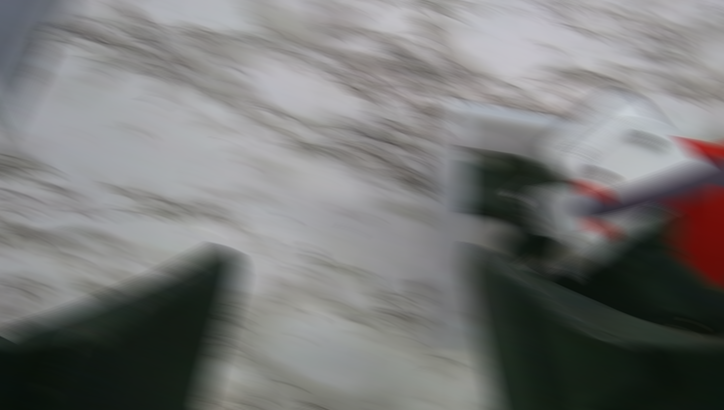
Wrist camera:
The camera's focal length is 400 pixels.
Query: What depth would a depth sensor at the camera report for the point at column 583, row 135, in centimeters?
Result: 15.0
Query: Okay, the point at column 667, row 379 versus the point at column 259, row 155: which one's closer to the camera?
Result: point at column 667, row 379
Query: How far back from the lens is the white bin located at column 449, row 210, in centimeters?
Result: 27.5
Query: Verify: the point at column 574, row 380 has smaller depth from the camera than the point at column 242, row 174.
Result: yes
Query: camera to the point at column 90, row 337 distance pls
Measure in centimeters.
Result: 7.2
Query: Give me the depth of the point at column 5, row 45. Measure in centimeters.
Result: 33.3
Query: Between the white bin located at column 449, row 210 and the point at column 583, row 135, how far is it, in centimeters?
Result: 13.1
